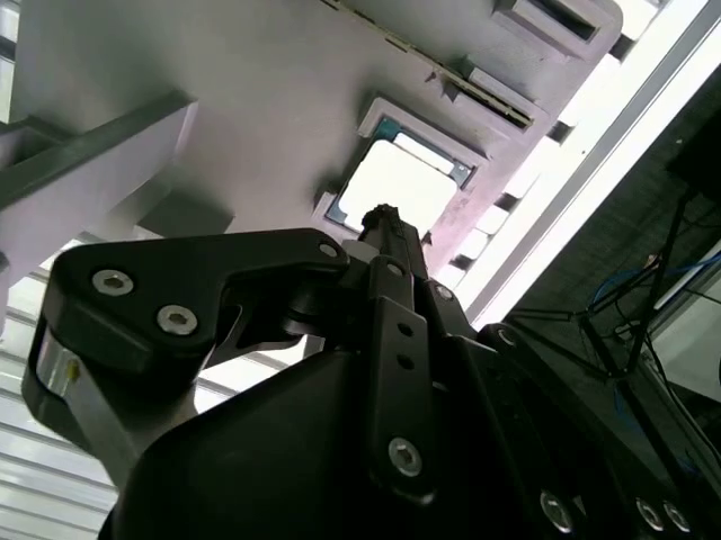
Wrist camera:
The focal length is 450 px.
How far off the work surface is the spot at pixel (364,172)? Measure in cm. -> 1.8 cm
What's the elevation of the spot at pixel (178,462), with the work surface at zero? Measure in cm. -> 17.0 cm
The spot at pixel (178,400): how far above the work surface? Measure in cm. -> 15.3 cm
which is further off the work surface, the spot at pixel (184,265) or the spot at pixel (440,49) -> the spot at pixel (184,265)
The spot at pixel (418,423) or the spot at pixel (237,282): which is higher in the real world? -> the spot at pixel (418,423)
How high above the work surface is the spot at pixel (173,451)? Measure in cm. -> 16.8 cm
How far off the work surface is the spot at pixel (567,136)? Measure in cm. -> 0.0 cm
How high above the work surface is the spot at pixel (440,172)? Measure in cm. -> 1.9 cm
